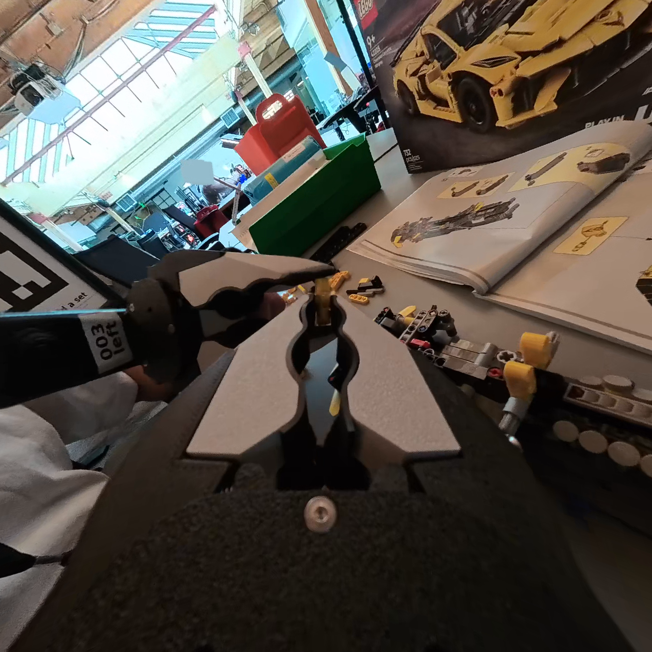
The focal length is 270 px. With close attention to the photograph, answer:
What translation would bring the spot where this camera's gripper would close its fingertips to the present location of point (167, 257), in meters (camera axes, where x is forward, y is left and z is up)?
(0.025, 0.102, 0.029)

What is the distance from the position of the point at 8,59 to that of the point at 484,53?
557.6 centimetres

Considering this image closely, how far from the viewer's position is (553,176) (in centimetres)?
24.7

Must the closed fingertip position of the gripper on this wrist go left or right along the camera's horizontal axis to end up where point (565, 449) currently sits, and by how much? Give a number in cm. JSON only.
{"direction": "right", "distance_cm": 10.9}

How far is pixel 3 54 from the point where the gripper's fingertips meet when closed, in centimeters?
565.0

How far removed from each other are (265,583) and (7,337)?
0.170 m

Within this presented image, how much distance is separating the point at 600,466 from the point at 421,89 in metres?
0.478

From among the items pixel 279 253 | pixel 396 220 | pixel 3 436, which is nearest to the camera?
pixel 3 436

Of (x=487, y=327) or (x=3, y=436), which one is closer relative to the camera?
(x=487, y=327)

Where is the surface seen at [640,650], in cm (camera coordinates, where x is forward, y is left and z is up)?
(9.1, -10.4, -10.7)

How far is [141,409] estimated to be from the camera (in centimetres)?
42.9

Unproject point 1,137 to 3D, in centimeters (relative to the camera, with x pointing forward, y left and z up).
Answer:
(364.0, 431.8, 251.5)

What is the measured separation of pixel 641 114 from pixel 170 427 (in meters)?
0.418

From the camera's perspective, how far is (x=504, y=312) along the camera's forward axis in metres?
0.208

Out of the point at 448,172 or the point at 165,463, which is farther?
the point at 448,172

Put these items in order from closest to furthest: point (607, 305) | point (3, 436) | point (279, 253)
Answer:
1. point (607, 305)
2. point (3, 436)
3. point (279, 253)

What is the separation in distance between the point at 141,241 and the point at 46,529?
184.65 inches

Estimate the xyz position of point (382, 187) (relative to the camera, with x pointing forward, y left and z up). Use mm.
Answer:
(566, -117, 287)

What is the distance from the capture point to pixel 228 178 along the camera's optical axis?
386.4 centimetres

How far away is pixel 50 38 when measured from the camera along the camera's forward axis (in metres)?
3.388

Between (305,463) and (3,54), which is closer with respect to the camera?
(305,463)

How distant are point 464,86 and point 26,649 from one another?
505 millimetres

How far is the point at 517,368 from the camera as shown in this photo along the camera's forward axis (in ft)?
0.356

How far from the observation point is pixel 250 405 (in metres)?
0.075

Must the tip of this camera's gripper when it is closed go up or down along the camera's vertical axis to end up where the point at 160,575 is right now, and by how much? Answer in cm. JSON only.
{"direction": "down", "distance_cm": 5.4}

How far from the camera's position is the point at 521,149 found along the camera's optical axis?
1.101ft

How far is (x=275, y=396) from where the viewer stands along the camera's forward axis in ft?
0.256
